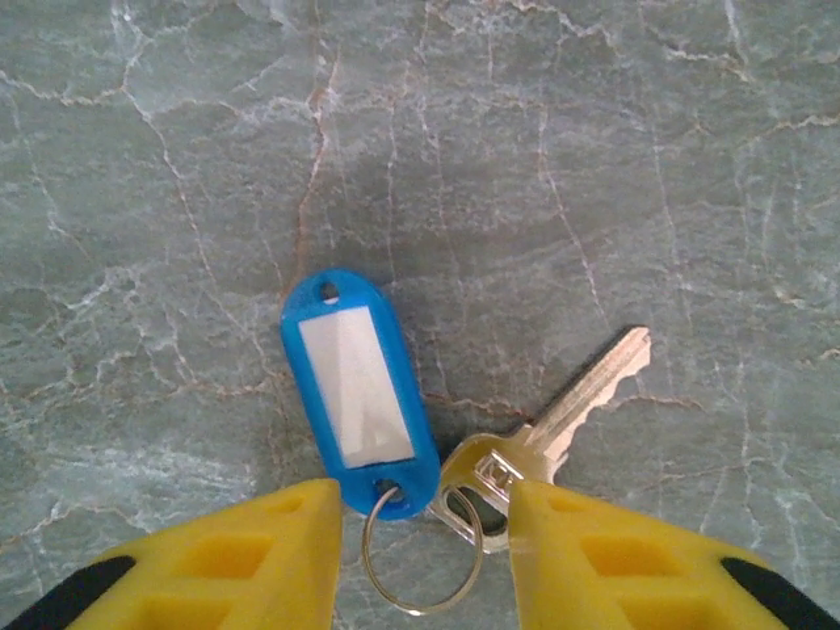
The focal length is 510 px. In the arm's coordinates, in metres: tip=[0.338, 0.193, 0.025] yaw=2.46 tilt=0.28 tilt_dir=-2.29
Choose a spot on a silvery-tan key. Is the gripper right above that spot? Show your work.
Silvery-tan key: at (565, 407)
Going straight down, the gripper lands at: (427, 496)
Offset right in the image ≈ 0.026 m
Offset up in the image ≈ 0.015 m
Image right, in the arm's axes = (cos(yaw), sin(yaw)) = (cos(2.46), sin(2.46)) = (-0.777, 0.630)
Image up, in the arm's axes = (-sin(yaw), cos(yaw)) = (-0.630, -0.777)
Move = offset right * image right + offset up * image up = 0.026 * (-0.777, 0.630) + 0.015 * (-0.630, -0.777) = (-0.030, 0.005) m
New position = tip + move = (0.338, 0.193) + (-0.030, 0.005) = (0.308, 0.198) m
Distance to move = sqrt((-0.030)^2 + 0.005^2) = 0.030 m
Lined up (within 0.02 m)? 0.030 >= 0.02, so no
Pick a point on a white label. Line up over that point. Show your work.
White label: at (357, 390)
Going straight down, the gripper lands at: (427, 496)
Offset right in the image ≈ -0.013 m
Offset up in the image ≈ 0.021 m
Image right, in the arm's axes = (cos(yaw), sin(yaw)) = (cos(2.46), sin(2.46)) = (-0.777, 0.630)
Image up, in the arm's axes = (-sin(yaw), cos(yaw)) = (-0.630, -0.777)
Move = offset right * image right + offset up * image up = -0.013 * (-0.777, 0.630) + 0.021 * (-0.630, -0.777) = (-0.003, -0.025) m
New position = tip + move = (0.338, 0.193) + (-0.003, -0.025) = (0.335, 0.168) m
Distance to move = sqrt((-0.003)^2 + (-0.025)^2) = 0.025 m
Lined up already (within 0.02 m)? 0.025 >= 0.02, so no
